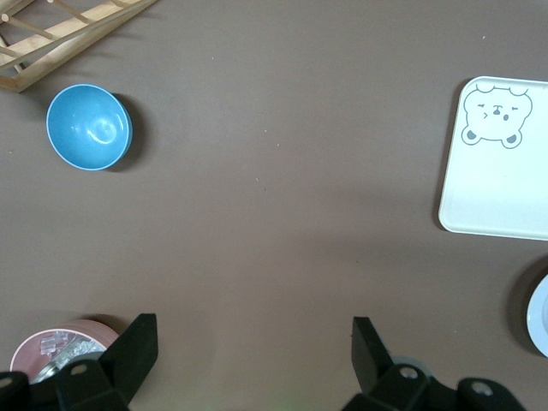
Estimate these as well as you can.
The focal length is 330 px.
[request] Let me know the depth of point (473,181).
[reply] Around 583 mm
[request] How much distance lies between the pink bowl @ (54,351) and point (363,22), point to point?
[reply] Around 797 mm
